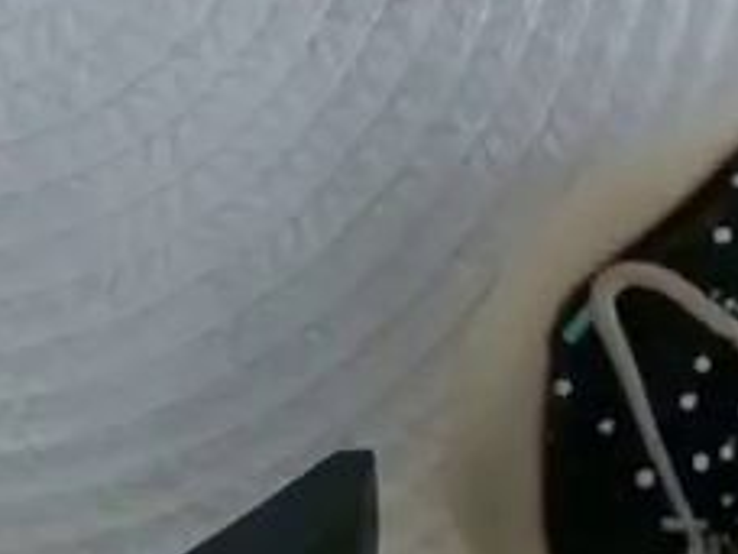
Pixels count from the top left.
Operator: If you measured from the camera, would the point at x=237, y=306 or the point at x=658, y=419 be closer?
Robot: That would be the point at x=658, y=419.
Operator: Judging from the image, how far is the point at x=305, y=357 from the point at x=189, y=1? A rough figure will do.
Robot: They're about 42 mm apart.
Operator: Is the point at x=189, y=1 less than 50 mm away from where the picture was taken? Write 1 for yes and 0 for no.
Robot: 0
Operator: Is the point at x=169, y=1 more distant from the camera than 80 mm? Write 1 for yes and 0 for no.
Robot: 1
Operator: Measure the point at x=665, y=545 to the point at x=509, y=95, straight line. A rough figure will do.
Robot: They're about 57 mm apart.
